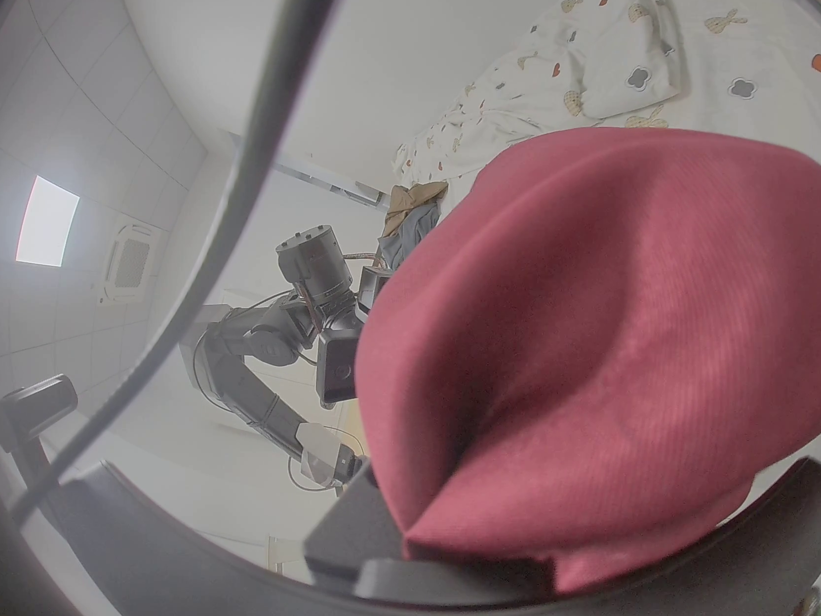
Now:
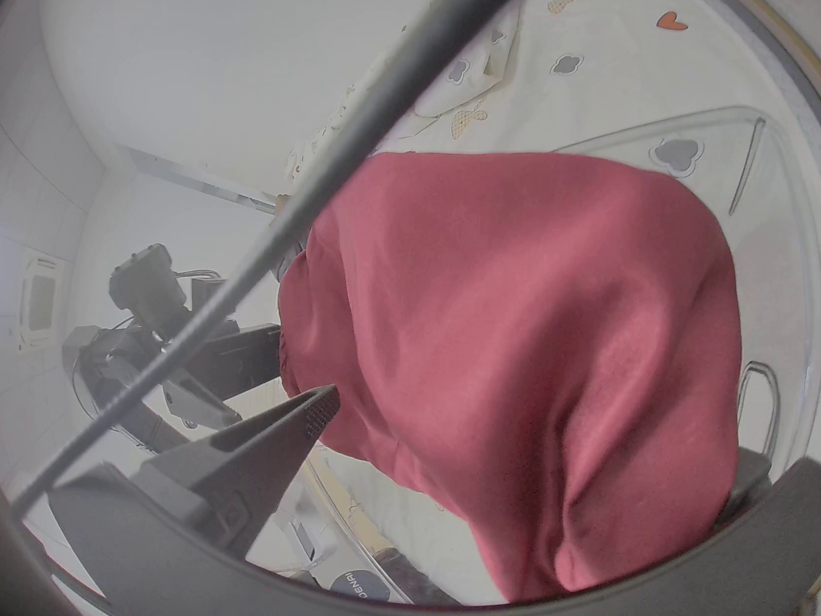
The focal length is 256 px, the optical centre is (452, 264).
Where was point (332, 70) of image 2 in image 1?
[451, 67]
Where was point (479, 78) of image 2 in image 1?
[663, 88]
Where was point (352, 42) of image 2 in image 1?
[475, 40]
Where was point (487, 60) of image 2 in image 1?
[668, 72]
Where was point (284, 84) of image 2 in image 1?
[400, 79]
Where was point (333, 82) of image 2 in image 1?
[451, 79]
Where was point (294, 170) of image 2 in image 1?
[403, 164]
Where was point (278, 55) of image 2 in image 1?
[396, 50]
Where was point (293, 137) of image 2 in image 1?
[403, 132]
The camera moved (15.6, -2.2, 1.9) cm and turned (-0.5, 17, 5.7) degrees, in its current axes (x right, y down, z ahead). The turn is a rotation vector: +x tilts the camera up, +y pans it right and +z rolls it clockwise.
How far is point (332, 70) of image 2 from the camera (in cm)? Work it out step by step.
Same point in image 1: (451, 67)
Lens distortion: too large to triangulate
Depth by eye ≈ 92.3 cm
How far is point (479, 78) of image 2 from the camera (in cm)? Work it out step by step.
Same point in image 1: (663, 88)
Lens distortion: too large to triangulate
Depth by eye ≈ 32.2 cm
